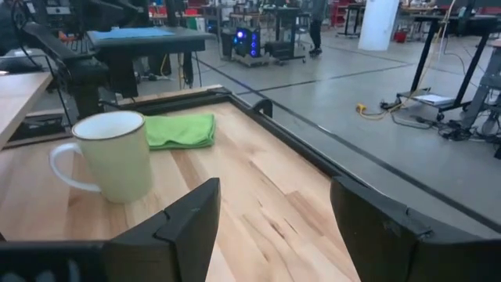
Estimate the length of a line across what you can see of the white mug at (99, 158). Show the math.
Real span ≈ 12.2 cm
Opposite edges: (94, 115), (104, 195)
Apparent span = sqrt((104 - 94)^2 + (195 - 115)^2) = 81 px
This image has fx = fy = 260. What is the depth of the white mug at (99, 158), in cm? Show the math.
Depth = focal length * real span / apparent span = 260 * 12.2 / 81 = 39.2 cm
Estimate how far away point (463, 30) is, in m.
2.323
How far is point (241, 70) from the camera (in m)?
4.495
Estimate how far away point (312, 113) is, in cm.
288.3
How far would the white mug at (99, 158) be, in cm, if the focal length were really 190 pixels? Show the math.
Depth = focal length * real span / apparent span = 190 * 12.2 / 81 = 28.6 cm
